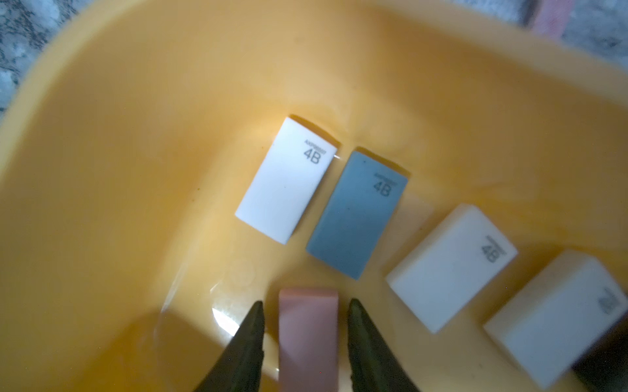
If this photo were turned upside down, would the pink eraser at (308, 306) show up to the right or left of the white eraser at (463, 253)? Right.
From the camera's view, which of left or right makes the statement 'the pink eraser at (308, 306) lies to the ___ of the white eraser at (463, 253)' untrue? Right.
